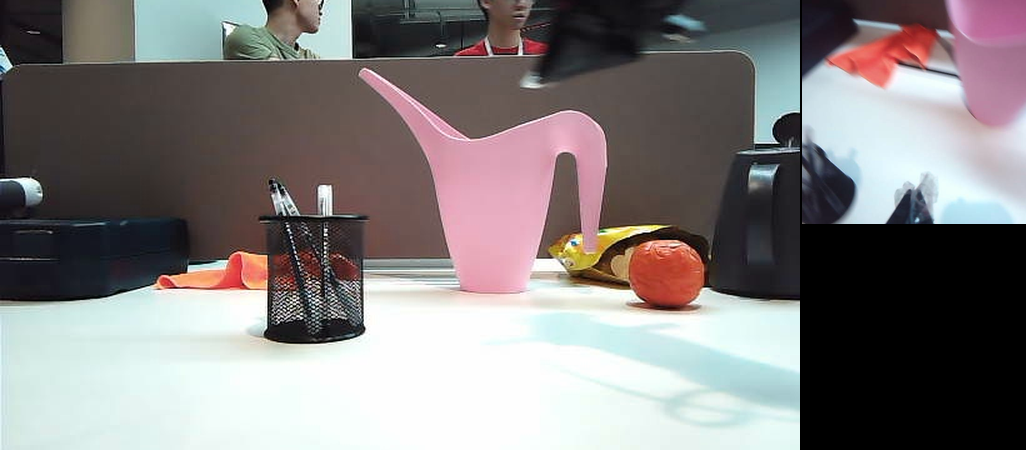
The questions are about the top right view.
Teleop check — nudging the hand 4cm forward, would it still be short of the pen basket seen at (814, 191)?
yep
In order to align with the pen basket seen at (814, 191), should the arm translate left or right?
left
